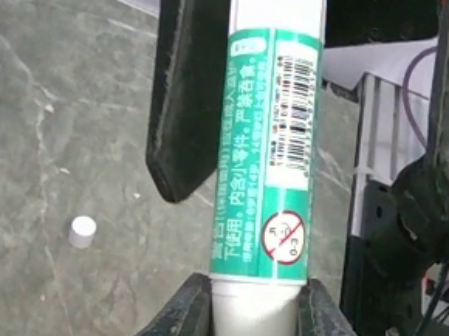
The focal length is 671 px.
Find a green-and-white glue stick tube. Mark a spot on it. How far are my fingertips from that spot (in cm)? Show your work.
Where the fingertips would meet: at (260, 288), depth ≈ 14.9 cm
Green-and-white glue stick tube: at (268, 129), depth ≈ 12.8 cm
Forward = object depth - fingertip depth = 12.8 - 14.9 = -2.1 cm
Right of the fingertips ≈ 0.2 cm
Down from the fingertips ≈ -3.3 cm
Distance = √(forward² + right² + down²) = √((-2.1)² + 0.2² + (-3.3)²) = 3.9 cm
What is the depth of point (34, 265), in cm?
53.8
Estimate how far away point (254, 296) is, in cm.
12.9
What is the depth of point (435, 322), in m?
0.667
